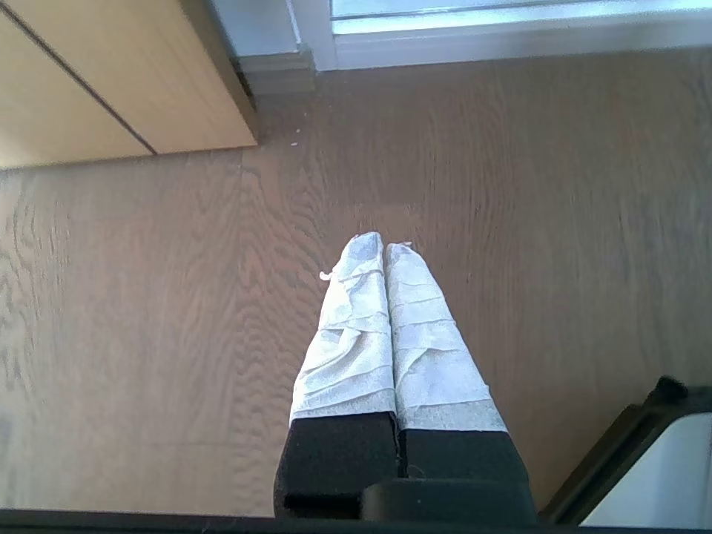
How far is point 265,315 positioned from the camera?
0.656 metres

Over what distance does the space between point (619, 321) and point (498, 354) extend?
163mm

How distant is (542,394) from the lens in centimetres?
62.4

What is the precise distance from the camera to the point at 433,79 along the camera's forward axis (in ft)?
2.388

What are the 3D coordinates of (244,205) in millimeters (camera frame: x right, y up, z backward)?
(-161, 90, -692)

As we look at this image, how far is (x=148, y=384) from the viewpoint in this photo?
0.641 metres

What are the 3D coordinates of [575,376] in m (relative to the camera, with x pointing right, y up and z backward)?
(0.280, -0.140, -0.628)

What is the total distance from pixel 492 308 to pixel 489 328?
26mm

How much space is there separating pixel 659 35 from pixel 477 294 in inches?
17.83

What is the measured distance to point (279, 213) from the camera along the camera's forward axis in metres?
0.688

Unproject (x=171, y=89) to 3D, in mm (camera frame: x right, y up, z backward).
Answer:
(-212, 204, -547)

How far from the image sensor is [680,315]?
25.18 inches

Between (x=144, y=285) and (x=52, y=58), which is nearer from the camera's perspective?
(x=52, y=58)

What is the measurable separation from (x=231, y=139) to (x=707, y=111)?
0.668 metres

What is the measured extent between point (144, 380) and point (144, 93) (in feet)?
1.214

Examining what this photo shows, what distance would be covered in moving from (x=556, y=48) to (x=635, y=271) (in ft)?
1.113

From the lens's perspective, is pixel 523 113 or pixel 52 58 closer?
pixel 52 58

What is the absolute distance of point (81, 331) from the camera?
0.662 meters

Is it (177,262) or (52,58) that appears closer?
(52,58)

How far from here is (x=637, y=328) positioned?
2.094 ft

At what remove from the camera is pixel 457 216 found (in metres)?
0.680
